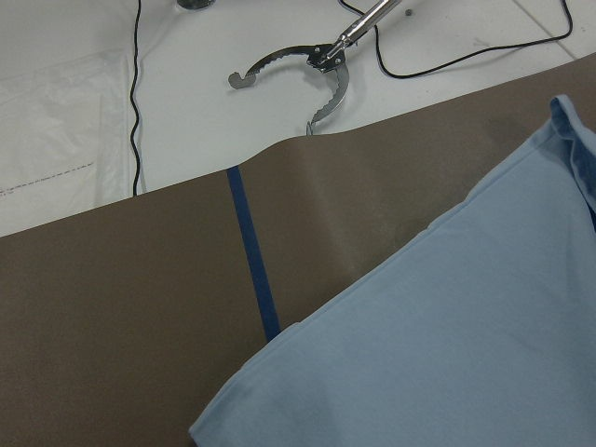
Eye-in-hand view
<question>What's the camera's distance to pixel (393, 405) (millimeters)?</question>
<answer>238</answer>
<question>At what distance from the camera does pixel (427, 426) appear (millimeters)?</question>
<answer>230</answer>
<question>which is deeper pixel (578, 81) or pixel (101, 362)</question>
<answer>pixel (578, 81)</answer>
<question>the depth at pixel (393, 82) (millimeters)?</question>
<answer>534</answer>
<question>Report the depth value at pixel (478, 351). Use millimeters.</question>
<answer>247</answer>
